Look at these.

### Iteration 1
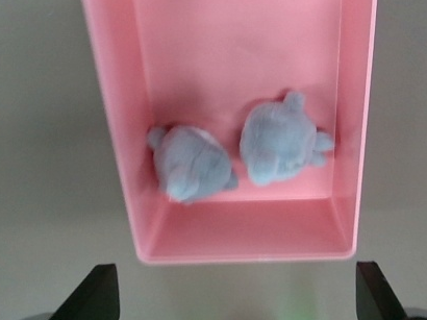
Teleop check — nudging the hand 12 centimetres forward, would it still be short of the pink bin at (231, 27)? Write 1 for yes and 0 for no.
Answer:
1
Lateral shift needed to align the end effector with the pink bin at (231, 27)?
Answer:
Left: 2.1 centimetres

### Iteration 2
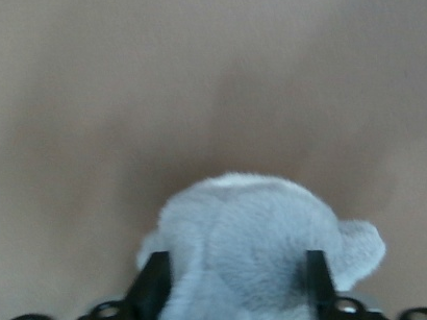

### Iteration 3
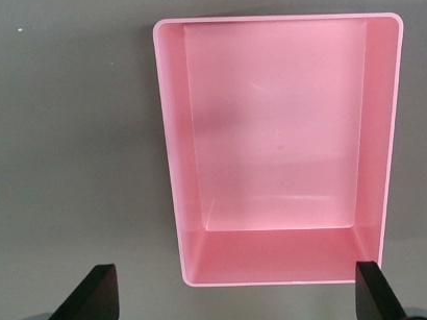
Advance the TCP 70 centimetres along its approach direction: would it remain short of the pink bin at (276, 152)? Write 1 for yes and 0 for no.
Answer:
0
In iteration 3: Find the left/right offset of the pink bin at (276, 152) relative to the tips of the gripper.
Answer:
Right: 3.1 centimetres
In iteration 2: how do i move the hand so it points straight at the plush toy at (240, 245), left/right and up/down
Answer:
Right: 0.2 centimetres, up: 1.4 centimetres
